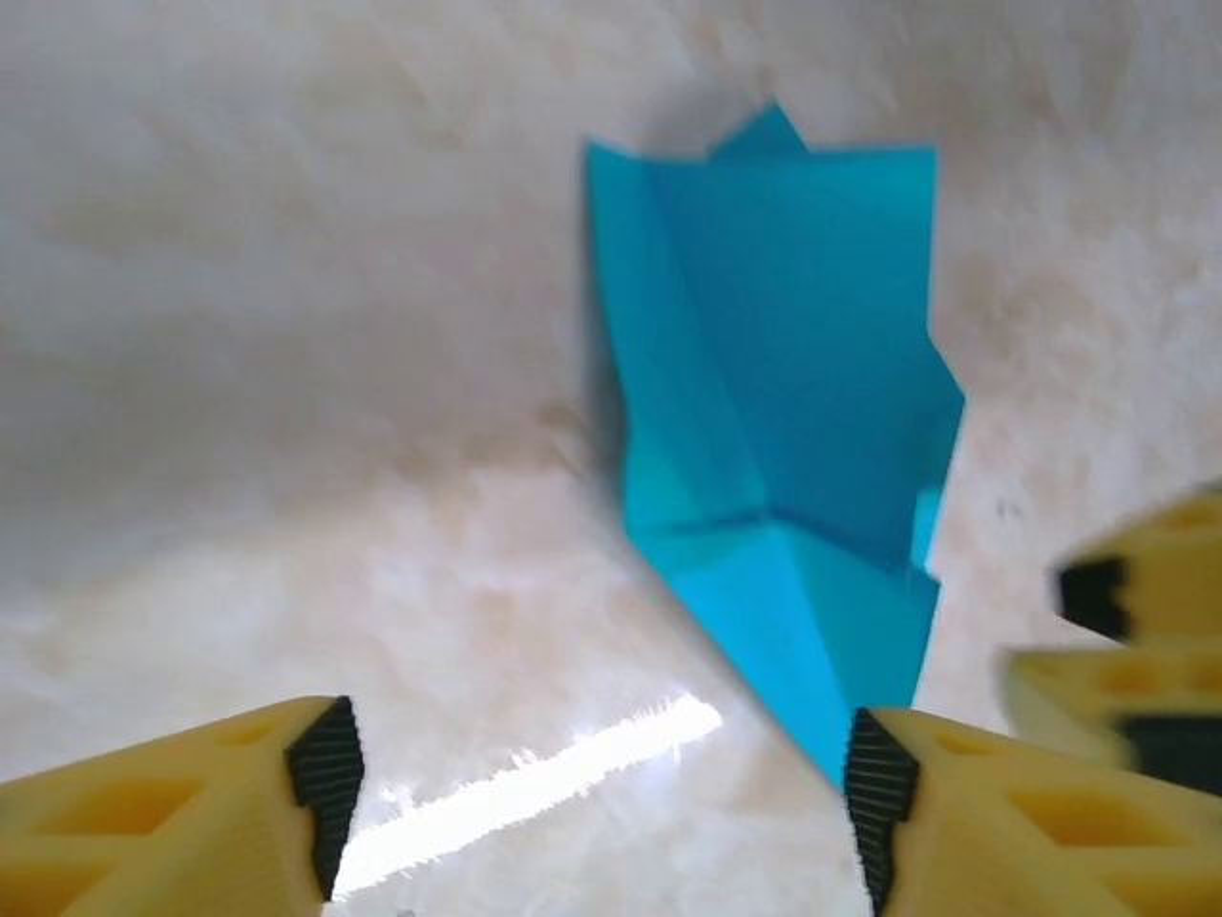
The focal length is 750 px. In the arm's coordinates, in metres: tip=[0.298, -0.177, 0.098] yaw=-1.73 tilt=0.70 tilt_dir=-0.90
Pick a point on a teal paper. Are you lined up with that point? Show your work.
Teal paper: at (795, 402)
Spot straight below the gripper: (413, 628)
Offset right in the image ≈ 0.093 m
Offset up in the image ≈ 0.054 m
Image right, in the arm's axes = (cos(yaw), sin(yaw)) = (cos(-1.73), sin(-1.73)) = (-0.159, -0.987)
Image up, in the arm's axes = (-sin(yaw), cos(yaw)) = (0.987, -0.159)
Move = offset right × image right + offset up × image up = 0.093 × (-0.159, -0.987) + 0.054 × (0.987, -0.159) = (0.039, -0.100) m
Target = tip + move = (0.298, -0.177) + (0.039, -0.100) = (0.337, -0.277) m
Length of the move = √(0.039² + (-0.100)²) = 0.107 m
Lined up (within 0.02 m)? 0.107 ≥ 0.02, so no
